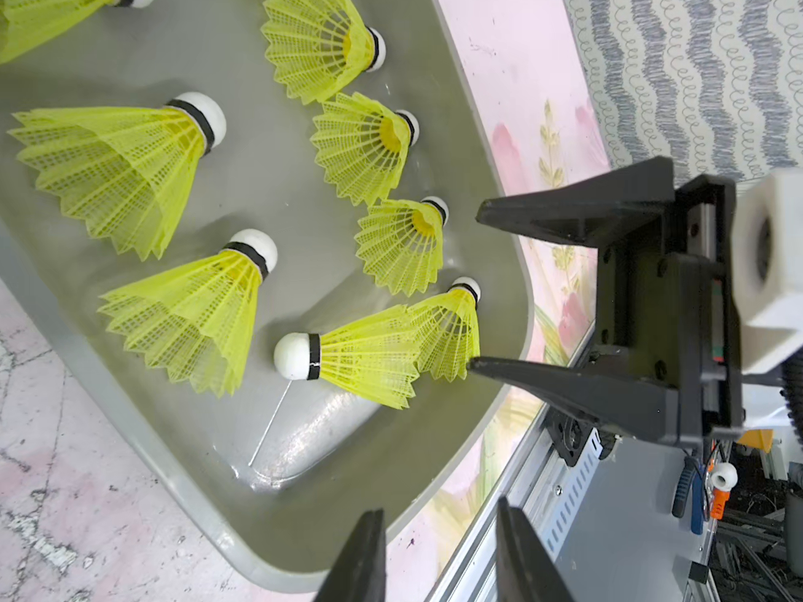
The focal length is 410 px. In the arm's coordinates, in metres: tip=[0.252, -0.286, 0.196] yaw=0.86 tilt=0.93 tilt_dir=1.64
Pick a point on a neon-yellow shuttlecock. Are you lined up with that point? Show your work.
Neon-yellow shuttlecock: pixel (325, 47)
Going straight down, the gripper lands at: (217, 434)
Offset right in the image ≈ 0.045 m
Offset up in the image ≈ 0.222 m
Image right, in the arm's axes = (cos(yaw), sin(yaw)) = (cos(0.86), sin(0.86)) = (0.652, 0.758)
Image up, in the arm's axes = (-sin(yaw), cos(yaw)) = (-0.758, 0.652)
Move = offset right × image right + offset up × image up = 0.045 × (0.652, 0.758) + 0.222 × (-0.758, 0.652) = (-0.139, 0.179) m
Goal = tip + move = (0.252, -0.286) + (-0.139, 0.179) = (0.113, -0.107) m
Length of the move = √((-0.139)² + 0.179²) = 0.227 m
Lined up (within 0.02 m)? 0.227 ≥ 0.02, so no
